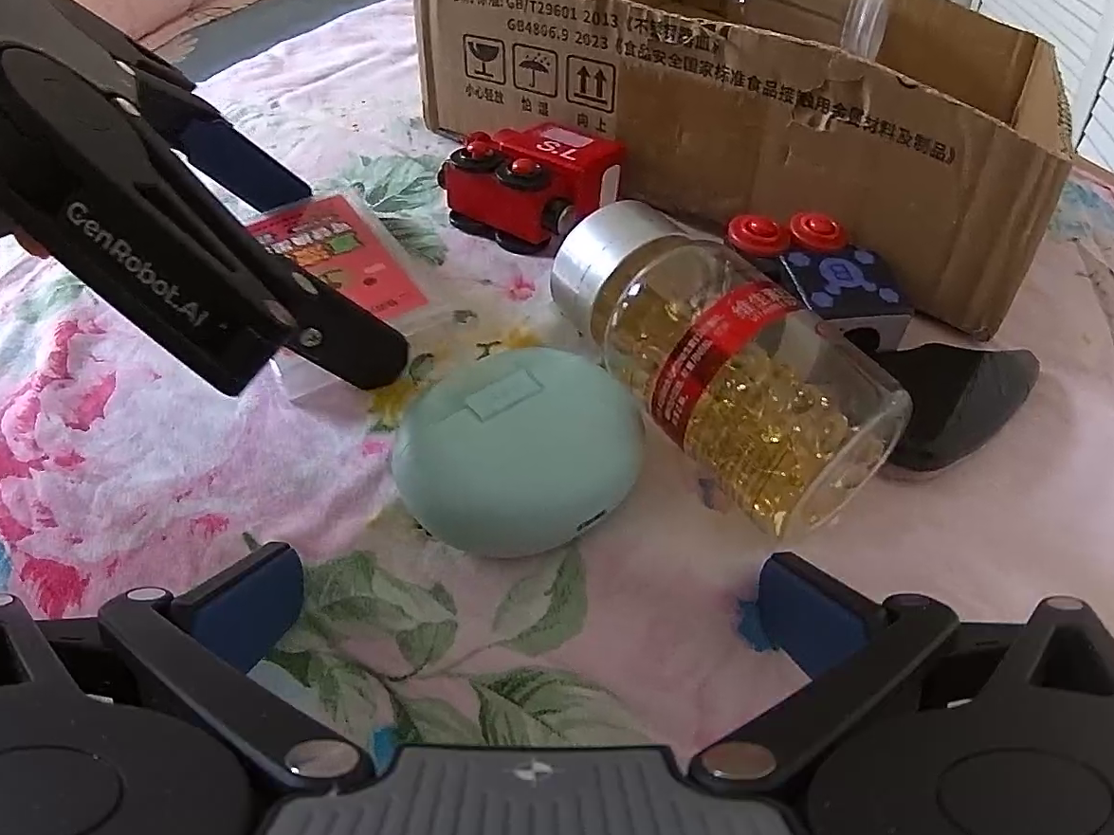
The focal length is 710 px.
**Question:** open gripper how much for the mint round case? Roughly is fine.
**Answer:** About 6 cm

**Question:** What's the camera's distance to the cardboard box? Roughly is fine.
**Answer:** About 20 cm

